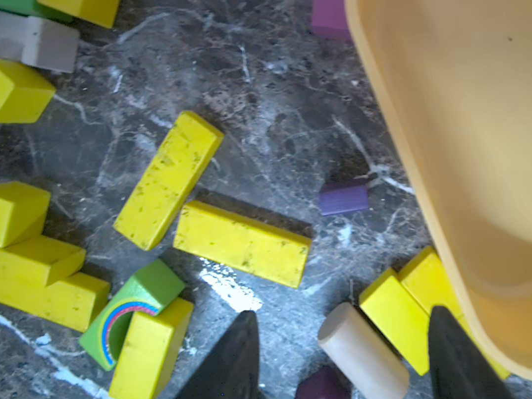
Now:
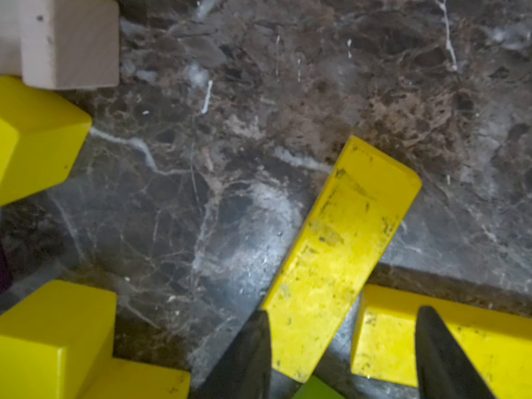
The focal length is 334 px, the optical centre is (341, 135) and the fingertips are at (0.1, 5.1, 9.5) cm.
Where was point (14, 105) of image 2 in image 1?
[15, 72]
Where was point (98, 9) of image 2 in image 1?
[67, 33]
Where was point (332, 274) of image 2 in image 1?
[166, 183]
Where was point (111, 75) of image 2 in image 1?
[69, 66]
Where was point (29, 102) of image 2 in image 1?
[23, 72]
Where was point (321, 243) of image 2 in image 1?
[161, 164]
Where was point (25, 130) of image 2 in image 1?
[17, 84]
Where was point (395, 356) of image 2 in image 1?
[197, 236]
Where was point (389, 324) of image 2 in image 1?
[195, 216]
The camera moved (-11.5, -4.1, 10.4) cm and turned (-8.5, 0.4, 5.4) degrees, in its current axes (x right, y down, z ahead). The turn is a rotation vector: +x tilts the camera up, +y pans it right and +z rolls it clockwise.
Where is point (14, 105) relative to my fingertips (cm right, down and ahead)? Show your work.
Match in image 1: (15, 72)
Lens distortion: small, but non-square pixels can throw off triangulation
Estimated depth ~ 10.9 cm
Right of the camera = (x - centre x) * depth / focal length = (14 - 341) * 10.9 / 334 = -10.7 cm
Down from the camera = (y - centre y) * depth / focal length = (105 - 135) * 10.9 / 334 = -1.0 cm
Offset = (right, down, depth) - fingertips = (-10.7, -1.0, 10.9) - (0.1, 5.1, 9.5) = (-10.8, -6.1, 1.4) cm
If I closed now, would that point be between the fingertips? no
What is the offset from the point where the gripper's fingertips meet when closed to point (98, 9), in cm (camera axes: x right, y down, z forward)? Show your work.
Match in image 1: (67, 33)
Lens distortion: small
Without the rotation = (67, 33) rotated by (8.5, -0.4, -5.4) degrees = (37, 4)
Shift in x = 37 - 98 = -61 px
Pixels from centre = 37 - 341 = -304 px
Depth = (focal length * move right - pixels from centre * move ahead) / shift = (334 * (-11.5) - (-304) * 10.4) / (-61) = (-3841 - (-3161.6)) / (-61) = -679.4 / (-61) = 11.1 cm
Right of the camera ~ -8.1 cm
Down from the camera ~ -3.9 cm
Offset = (right, down, depth) - fingertips = (-8.1, -3.9, 11.1) - (0.1, 5.1, 9.5) = (-8.2, -9.0, 1.6) cm
If I closed now, would that point be between the fingertips? no
